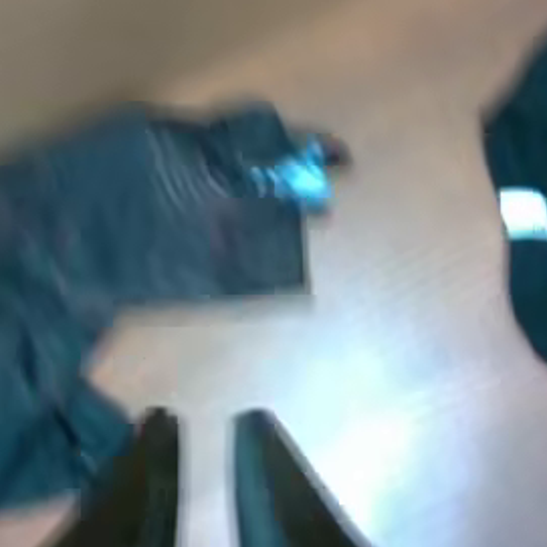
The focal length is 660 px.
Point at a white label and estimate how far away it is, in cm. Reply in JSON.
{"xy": [525, 214], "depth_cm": 53.8}
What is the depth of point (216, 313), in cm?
59.4
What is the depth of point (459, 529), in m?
0.466
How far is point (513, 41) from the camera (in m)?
0.614
